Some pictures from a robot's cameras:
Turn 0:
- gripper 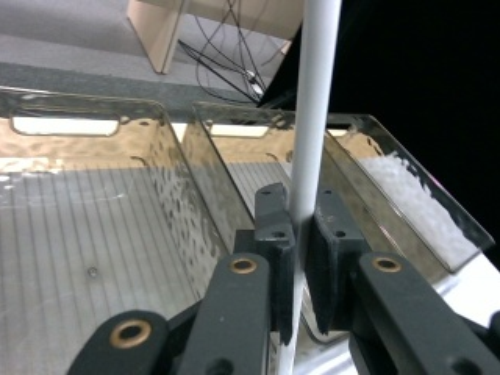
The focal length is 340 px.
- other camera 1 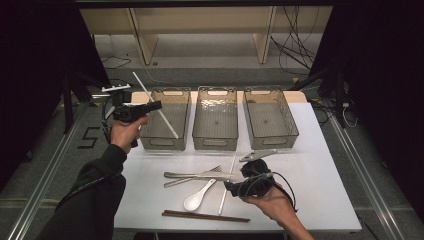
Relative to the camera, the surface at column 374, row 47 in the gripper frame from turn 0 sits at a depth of 42.1 inches.
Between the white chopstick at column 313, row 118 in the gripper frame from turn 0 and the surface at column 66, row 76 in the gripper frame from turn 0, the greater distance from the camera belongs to the surface at column 66, row 76 in the gripper frame from turn 0.
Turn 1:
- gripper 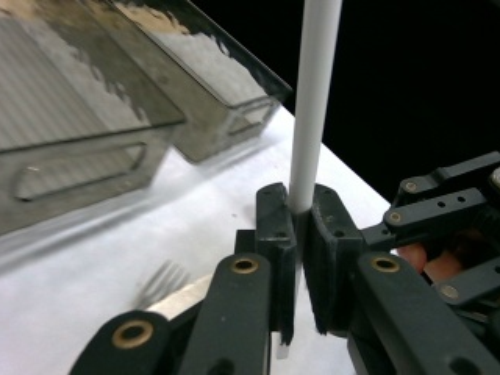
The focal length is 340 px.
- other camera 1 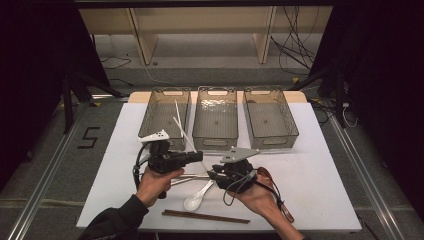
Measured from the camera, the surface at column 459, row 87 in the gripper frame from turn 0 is 34.6 inches away.
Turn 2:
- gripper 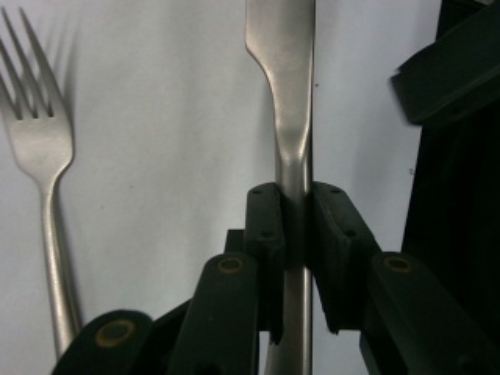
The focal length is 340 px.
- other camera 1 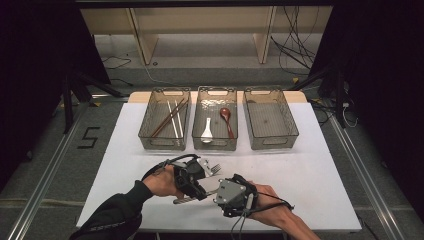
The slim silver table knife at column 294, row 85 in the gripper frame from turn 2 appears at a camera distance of 3.5 inches.
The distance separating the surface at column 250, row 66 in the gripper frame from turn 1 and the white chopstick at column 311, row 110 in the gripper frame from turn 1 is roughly 15.4 inches.
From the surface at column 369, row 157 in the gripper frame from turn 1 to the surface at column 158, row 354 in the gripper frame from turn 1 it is 41.3 inches.
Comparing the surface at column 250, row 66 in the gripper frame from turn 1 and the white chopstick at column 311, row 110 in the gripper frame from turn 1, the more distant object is the surface at column 250, row 66 in the gripper frame from turn 1.
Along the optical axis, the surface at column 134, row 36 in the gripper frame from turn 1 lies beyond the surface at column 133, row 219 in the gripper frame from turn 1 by 2.2 inches.
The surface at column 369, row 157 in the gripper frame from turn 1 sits 40.2 inches from the camera.
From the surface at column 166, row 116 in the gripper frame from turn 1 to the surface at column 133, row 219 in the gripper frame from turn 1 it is 3.3 inches.
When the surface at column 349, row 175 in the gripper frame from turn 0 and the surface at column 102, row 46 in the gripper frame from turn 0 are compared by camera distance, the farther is the surface at column 102, row 46 in the gripper frame from turn 0.
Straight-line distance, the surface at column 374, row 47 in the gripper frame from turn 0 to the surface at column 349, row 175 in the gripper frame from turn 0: 32.5 inches.
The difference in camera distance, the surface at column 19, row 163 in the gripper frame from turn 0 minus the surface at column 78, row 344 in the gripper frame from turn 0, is 2.9 inches.
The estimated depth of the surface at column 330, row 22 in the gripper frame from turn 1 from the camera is 2.7 inches.
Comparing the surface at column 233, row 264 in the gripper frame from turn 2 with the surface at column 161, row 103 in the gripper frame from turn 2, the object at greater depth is the surface at column 161, row 103 in the gripper frame from turn 2.
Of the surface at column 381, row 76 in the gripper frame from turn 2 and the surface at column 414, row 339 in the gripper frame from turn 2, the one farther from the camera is the surface at column 381, row 76 in the gripper frame from turn 2.
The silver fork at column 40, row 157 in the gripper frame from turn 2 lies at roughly 5.7 inches from the camera.
